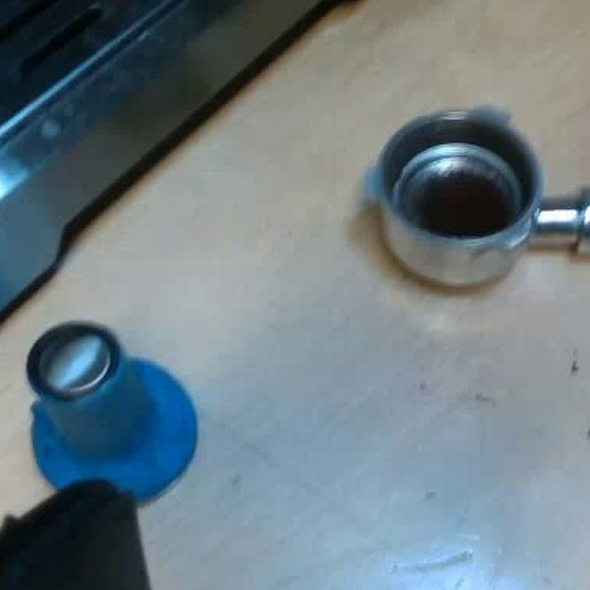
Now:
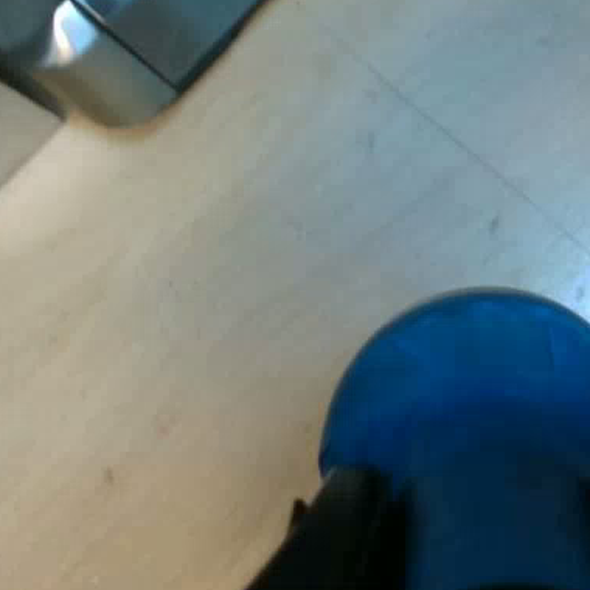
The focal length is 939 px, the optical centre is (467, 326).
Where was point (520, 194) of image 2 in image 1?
[259, 455]
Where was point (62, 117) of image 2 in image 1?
out of view
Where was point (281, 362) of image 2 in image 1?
out of view
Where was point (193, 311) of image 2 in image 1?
out of view
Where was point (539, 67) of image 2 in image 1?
[270, 348]
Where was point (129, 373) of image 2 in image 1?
out of view
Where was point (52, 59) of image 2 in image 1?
out of view
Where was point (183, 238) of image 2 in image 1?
out of view
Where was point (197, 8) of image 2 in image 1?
out of view
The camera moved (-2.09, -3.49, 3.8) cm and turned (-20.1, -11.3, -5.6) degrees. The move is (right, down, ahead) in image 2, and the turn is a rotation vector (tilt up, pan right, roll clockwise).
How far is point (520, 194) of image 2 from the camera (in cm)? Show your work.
Match in image 1: (259, 455)
Lens distortion: small
Corrected for the turn = (259, 455) rotated by (20.1, 11.3, 5.6) degrees = (452, 110)
Disparity in y = 110 − 194 = -84 px
Pixels from centre = 110 − 326 = -216 px
Depth = (focal length × move down − pixels from centre × move ahead) / disparity = (939 × (-3.49) − (-216) × 3.8) / (-84) = (-3277.11 − (-820.8)) / (-84) = -2456.31 / (-84) = 29.2 cm
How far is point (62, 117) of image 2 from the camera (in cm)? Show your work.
Match in image 1: out of view, so can't triangulate
Depth ≈ 28.9 cm
